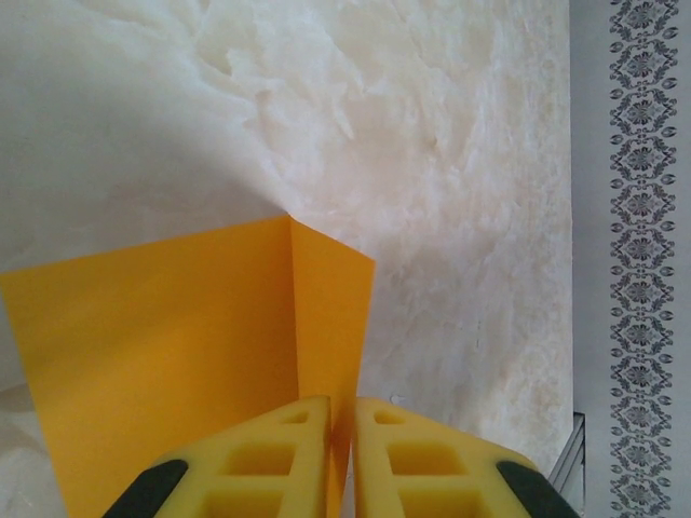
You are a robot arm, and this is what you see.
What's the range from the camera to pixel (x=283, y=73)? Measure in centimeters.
about 16.8 cm
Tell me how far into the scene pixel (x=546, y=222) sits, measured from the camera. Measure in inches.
about 18.3 in
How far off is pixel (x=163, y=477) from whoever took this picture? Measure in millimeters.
about 60 mm
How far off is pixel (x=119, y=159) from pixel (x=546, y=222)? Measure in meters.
about 0.451 m
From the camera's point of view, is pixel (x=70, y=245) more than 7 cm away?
yes
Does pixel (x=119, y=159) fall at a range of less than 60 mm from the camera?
no
